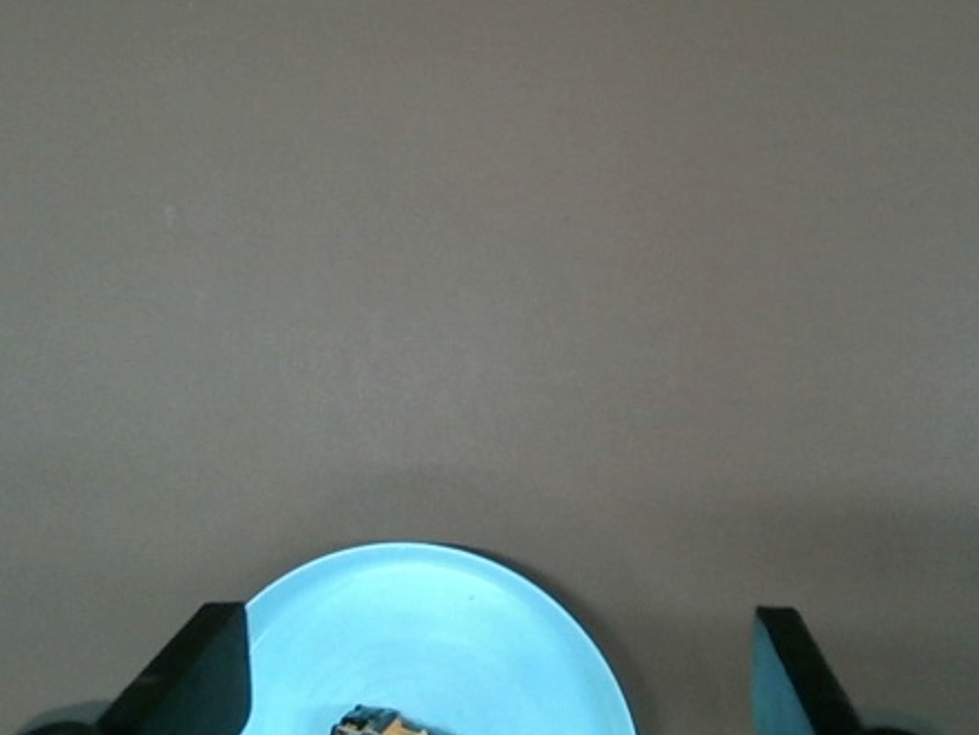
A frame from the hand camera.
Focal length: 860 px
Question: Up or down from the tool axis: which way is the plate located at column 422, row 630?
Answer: In the tool frame, the vertical direction toward the plate located at column 422, row 630 is down.

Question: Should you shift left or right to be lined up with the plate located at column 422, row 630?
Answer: With respect to the fingers, the plate located at column 422, row 630 is located on the left.

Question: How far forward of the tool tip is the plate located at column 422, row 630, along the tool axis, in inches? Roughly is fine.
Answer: In the pointing direction, the distance still to close between the jaws and the plate located at column 422, row 630 is 7 in.

